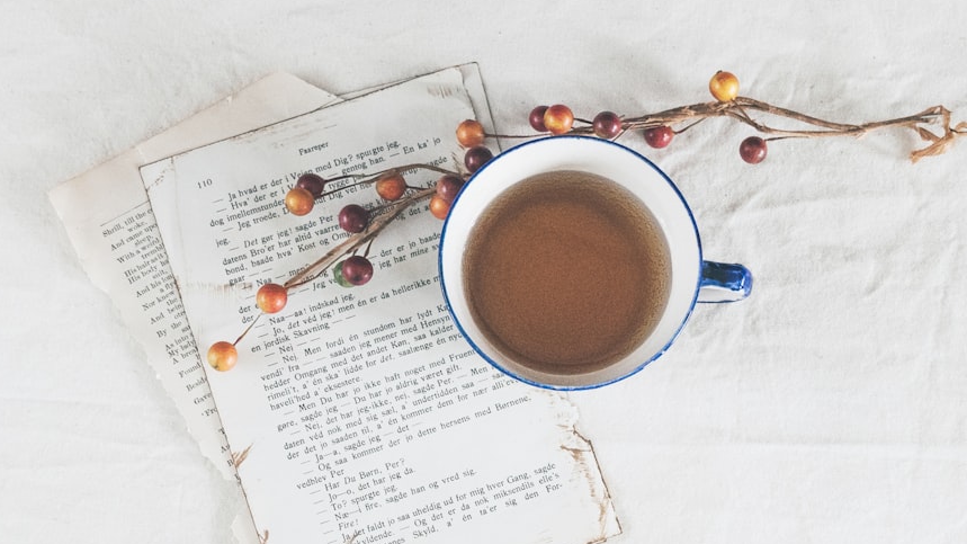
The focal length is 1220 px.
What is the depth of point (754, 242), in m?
0.452
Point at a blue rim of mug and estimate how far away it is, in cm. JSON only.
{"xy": [572, 385], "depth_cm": 40.8}
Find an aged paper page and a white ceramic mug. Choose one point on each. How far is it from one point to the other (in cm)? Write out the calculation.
Aged paper page: at (367, 377), depth ≈ 45.4 cm
White ceramic mug: at (635, 181), depth ≈ 41.4 cm
Offset in the image plane ≈ 11.5 cm
Depth offset = 45.4 - 41.4 = 4.0 cm
Straight-line distance = √(offset in the image plane² + depth offset²) = √(11.5² + 4.0²) = 12.2 cm
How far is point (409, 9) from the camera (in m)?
0.453
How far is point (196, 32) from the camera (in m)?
0.456
